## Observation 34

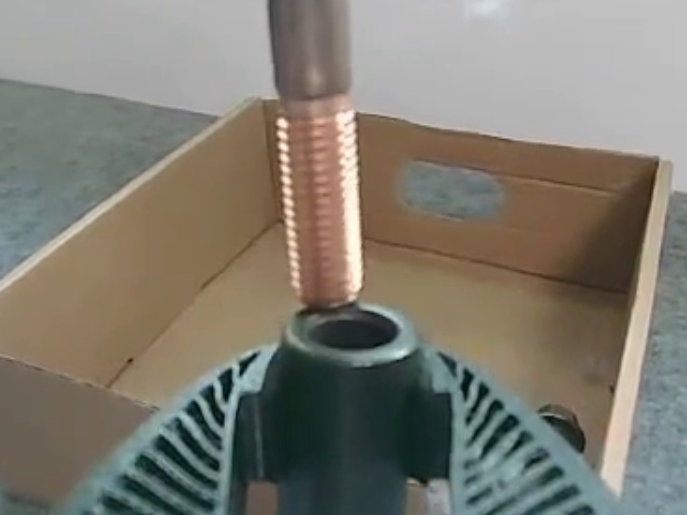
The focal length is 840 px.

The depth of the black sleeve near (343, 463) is 0.12 m.
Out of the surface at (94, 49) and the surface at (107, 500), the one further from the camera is the surface at (94, 49).
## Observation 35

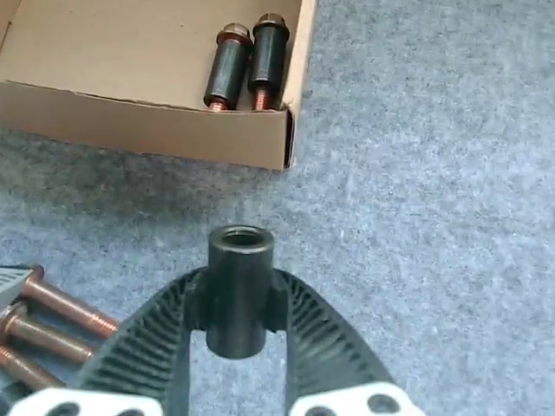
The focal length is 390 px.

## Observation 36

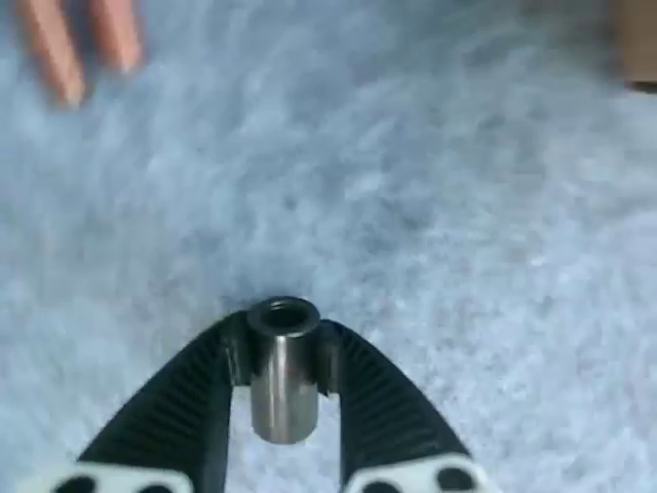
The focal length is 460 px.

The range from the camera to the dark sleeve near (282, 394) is 0.11 m.
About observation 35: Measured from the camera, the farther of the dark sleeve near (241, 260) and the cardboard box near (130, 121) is the cardboard box.
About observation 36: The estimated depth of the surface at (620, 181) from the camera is 0.13 m.
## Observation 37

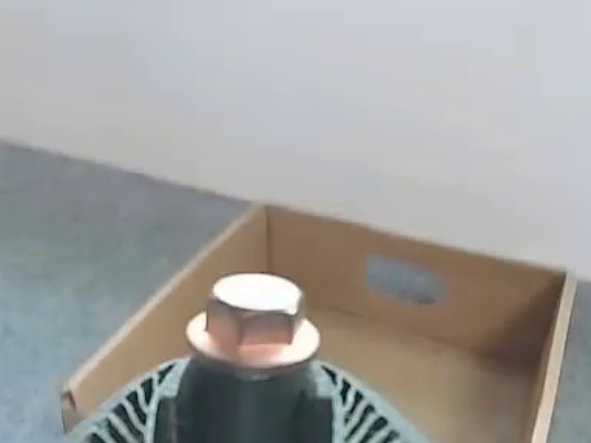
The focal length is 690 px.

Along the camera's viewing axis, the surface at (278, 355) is 0.11 m out.
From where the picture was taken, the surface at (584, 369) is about 0.40 m away.
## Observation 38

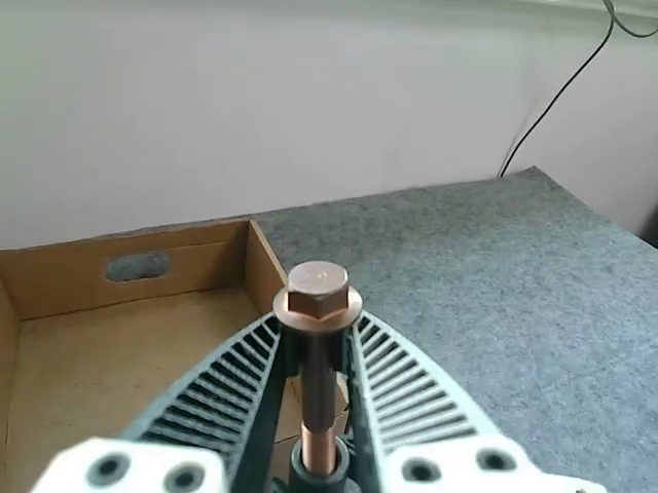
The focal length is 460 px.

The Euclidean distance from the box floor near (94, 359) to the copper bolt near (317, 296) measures 0.29 m.
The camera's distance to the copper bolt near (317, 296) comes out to 0.10 m.
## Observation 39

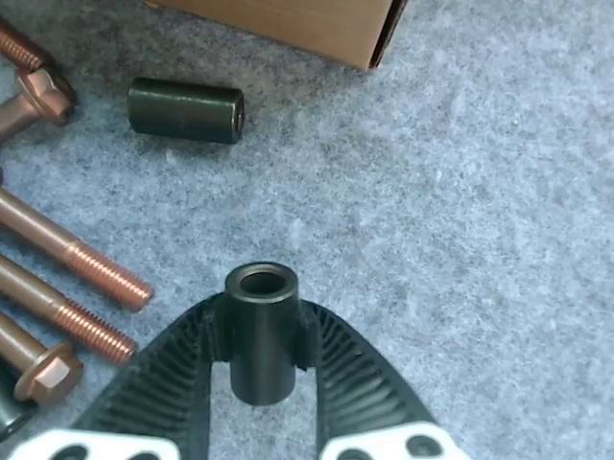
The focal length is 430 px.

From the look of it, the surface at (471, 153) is 0.15 m from the camera.
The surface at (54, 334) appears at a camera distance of 0.14 m.
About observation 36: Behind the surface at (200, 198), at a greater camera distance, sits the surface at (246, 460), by 0.04 m.
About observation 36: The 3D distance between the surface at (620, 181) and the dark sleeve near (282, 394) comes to 0.11 m.
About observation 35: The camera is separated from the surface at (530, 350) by 0.19 m.
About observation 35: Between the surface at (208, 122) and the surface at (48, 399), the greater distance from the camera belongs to the surface at (208, 122).
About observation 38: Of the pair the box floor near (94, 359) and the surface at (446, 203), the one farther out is the surface at (446, 203).
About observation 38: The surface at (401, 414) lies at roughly 0.08 m from the camera.
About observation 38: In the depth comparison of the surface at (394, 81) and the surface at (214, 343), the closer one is the surface at (214, 343).
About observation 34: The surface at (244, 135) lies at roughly 0.36 m from the camera.
